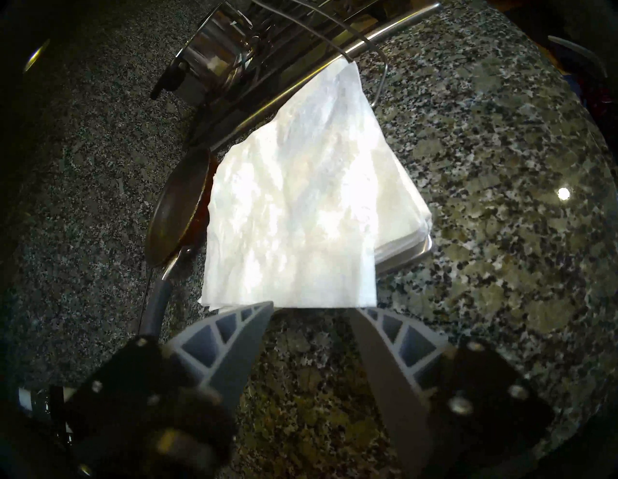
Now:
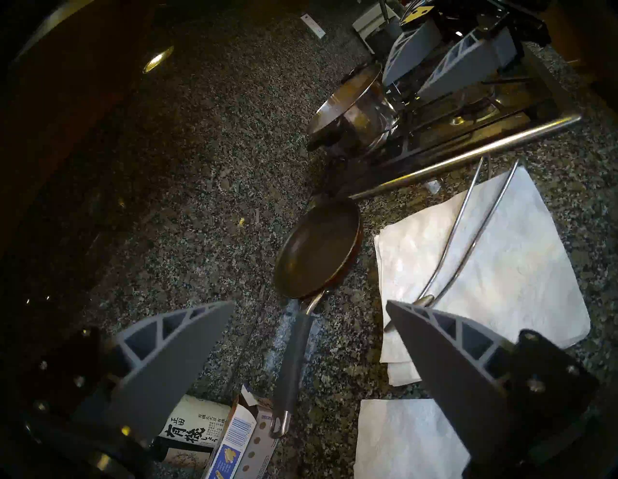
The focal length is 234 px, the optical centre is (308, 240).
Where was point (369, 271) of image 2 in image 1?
hidden
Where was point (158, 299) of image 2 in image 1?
[34, 299]
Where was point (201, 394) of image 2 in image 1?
hidden
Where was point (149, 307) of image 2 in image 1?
[29, 309]
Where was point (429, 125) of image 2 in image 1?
[280, 51]
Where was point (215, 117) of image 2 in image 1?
[65, 92]
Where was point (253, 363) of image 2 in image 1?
hidden
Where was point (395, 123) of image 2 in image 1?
[249, 55]
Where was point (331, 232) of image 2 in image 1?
[197, 186]
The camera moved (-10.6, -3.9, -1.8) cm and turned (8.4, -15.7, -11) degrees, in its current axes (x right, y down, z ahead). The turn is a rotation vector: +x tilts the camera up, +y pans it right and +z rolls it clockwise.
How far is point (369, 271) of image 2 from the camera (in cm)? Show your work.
In image 1: hidden, so can't triangulate
Depth: about 34.0 cm
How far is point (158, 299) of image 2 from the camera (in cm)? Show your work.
In image 1: (34, 299)
Lens distortion: too large to triangulate
Depth: about 37.8 cm
